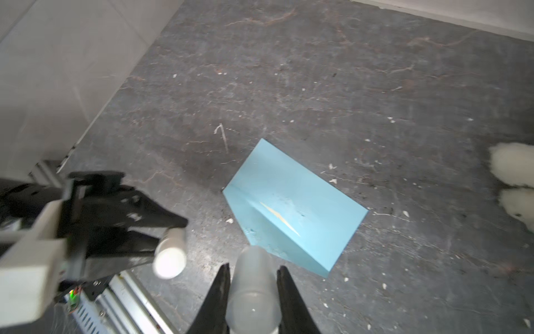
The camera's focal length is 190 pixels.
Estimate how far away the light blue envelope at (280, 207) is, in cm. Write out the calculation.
Physical size ~ 22.0 cm
Opposite edges: (234, 176), (343, 249)
Apparent size = sqrt((343 - 234)**2 + (249 - 176)**2) = 131 px
Distance from the camera = focal length * physical size / apparent size = 190 * 22.0 / 131 = 31.9 cm
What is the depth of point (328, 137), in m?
0.34
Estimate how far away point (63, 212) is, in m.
0.16
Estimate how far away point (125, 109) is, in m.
0.50
